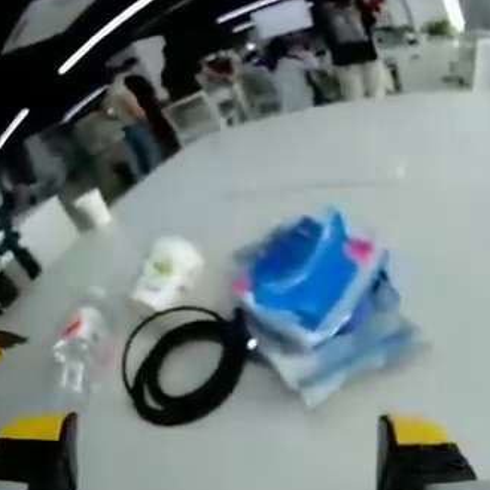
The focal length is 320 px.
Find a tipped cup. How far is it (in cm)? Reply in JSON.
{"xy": [169, 271], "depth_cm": 32.1}
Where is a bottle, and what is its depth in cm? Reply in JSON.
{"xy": [81, 341], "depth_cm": 29.3}
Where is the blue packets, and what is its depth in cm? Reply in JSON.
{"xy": [320, 292], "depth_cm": 25.0}
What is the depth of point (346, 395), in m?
0.196
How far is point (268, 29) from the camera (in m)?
2.433
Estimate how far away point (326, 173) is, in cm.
46.5
